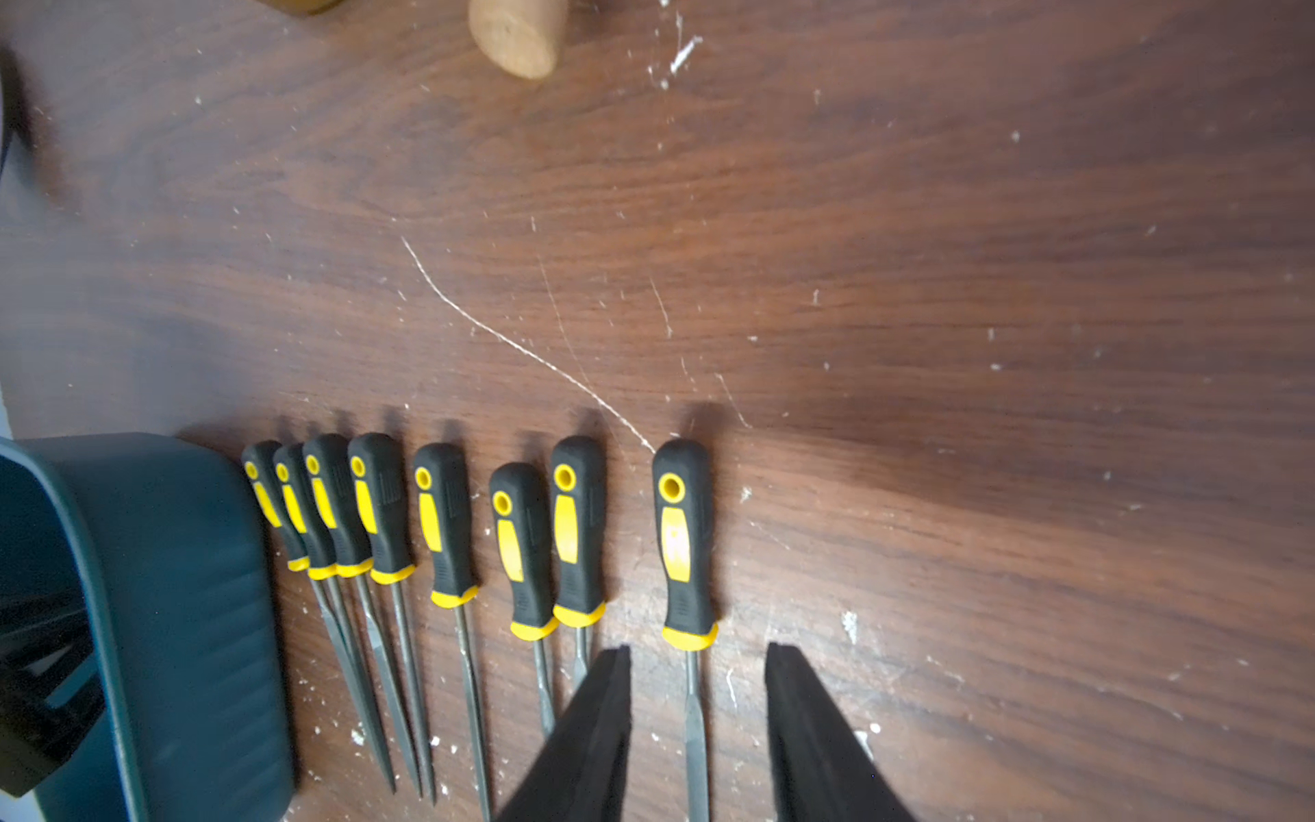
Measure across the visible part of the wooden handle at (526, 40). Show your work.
Physical size ≈ 2.3 cm
Edges: (474, 40), (563, 40)
Apparent size = 563 - 474 = 89 px
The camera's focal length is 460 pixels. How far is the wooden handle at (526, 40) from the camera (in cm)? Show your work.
Distance = focal length × physical size / apparent size = 460 × 2.3 / 89 = 11.9 cm
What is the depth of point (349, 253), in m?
0.20
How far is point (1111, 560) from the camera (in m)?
0.11
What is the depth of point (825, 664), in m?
0.14
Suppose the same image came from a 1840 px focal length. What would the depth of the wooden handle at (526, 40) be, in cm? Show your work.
Distance = focal length × physical size / apparent size = 1840 × 2.3 / 89 = 47.6 cm
